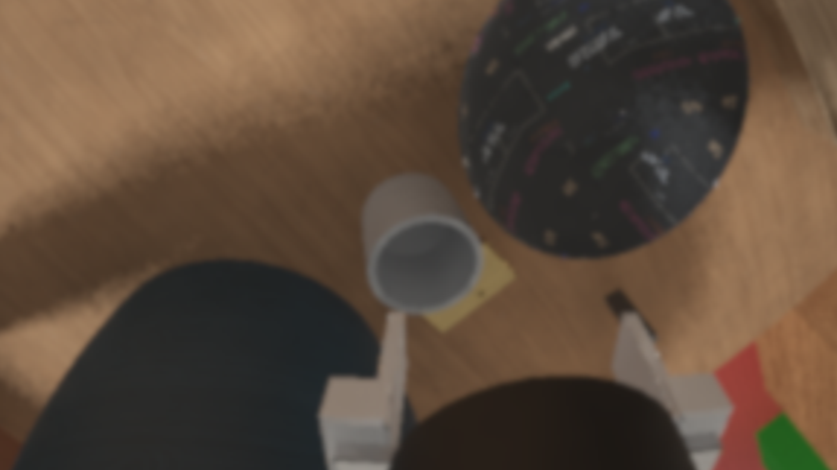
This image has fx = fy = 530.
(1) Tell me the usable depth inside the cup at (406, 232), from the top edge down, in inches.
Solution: 2.1
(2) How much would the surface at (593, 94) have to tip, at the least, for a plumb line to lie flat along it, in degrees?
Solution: 90
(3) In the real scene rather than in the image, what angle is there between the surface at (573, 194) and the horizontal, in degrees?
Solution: 46
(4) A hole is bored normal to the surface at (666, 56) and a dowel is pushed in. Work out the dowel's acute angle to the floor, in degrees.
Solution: 47
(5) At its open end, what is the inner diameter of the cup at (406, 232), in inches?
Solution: 2.1
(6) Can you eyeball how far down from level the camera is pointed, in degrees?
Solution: 59
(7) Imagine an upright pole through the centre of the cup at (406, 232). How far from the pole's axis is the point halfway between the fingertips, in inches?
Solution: 1.8
